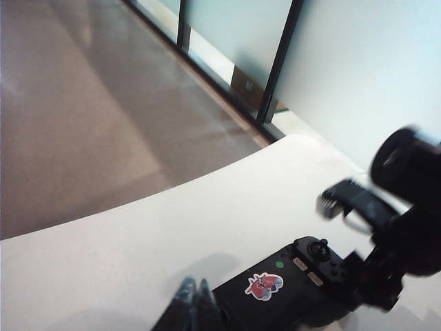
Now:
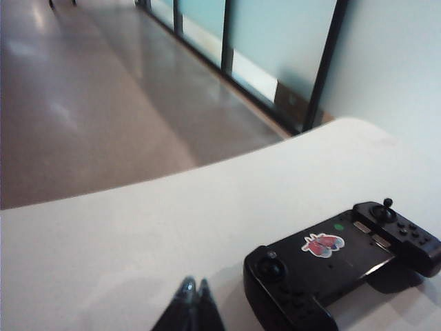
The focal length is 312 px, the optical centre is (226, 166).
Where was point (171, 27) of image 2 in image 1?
out of view
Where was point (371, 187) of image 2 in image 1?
[312, 214]
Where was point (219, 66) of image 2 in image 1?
[175, 42]
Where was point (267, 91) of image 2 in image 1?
[224, 73]
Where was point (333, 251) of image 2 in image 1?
[272, 293]
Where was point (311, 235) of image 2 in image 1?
[254, 275]
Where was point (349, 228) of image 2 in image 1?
[289, 266]
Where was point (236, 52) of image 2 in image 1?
[193, 30]
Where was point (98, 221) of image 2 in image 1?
[43, 266]
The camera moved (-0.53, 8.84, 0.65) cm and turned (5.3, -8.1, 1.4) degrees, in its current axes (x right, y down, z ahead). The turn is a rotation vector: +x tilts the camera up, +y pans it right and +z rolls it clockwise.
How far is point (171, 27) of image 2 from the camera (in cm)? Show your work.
Match in image 1: out of view, so can't triangulate
Depth ≈ 346.0 cm
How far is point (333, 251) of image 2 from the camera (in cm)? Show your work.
Match in image 1: (272, 293)
Lens distortion: small
Without the rotation = (272, 293) rotated by (-5.3, 8.1, -1.4) degrees = (325, 331)
Parallax in y = 331 - 251 = 80 px
Pixels from centre = 331 - 166 = 165 px
Depth = (focal length × move down - pixels from centre × move ahead) / parallax = (312 × 8.84 - 165 × 0.65) / 80 = (2758.08 - 107.25) / 80 = 2650.83 / 80 = 33.1 cm
